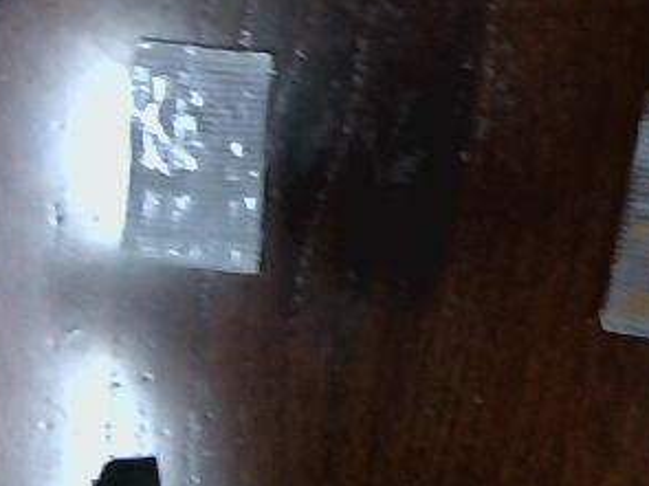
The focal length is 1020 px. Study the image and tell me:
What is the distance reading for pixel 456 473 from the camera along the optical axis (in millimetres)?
259

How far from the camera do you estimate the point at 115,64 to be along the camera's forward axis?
0.237 meters

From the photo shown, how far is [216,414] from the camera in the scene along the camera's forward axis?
0.845ft

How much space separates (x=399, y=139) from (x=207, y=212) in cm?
4.8

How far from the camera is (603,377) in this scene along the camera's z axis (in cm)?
25.2

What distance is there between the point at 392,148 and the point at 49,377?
0.332ft

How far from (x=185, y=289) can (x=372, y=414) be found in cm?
5.5

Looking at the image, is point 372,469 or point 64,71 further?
point 372,469

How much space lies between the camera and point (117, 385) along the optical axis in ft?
0.842

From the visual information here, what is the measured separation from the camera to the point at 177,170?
24.1 cm

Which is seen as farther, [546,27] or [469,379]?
[469,379]

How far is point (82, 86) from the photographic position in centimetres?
23.8

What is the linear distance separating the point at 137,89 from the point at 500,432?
12.2 cm

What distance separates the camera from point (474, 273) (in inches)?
9.69

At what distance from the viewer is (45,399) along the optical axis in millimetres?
258

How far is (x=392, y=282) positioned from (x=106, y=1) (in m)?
0.094

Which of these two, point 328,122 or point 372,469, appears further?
point 372,469

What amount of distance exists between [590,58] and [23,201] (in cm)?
13.8

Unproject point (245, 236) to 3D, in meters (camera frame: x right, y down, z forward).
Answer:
(-0.019, -0.002, 0.245)

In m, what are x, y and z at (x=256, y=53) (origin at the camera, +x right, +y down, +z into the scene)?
(-0.016, -0.044, 0.234)

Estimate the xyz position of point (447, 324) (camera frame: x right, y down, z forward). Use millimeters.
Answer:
(30, 20, 250)
